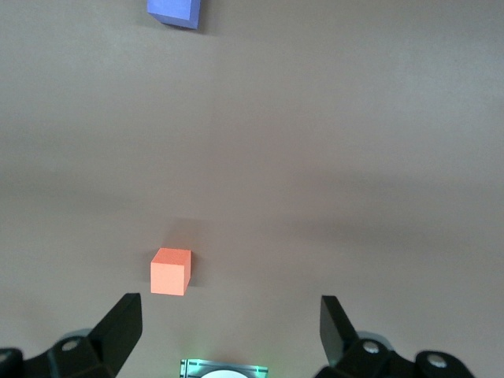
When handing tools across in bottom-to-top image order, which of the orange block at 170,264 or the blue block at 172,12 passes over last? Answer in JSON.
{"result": "the blue block"}

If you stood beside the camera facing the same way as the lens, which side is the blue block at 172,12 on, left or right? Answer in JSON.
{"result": "left"}

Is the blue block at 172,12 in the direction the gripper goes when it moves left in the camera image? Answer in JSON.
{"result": "yes"}

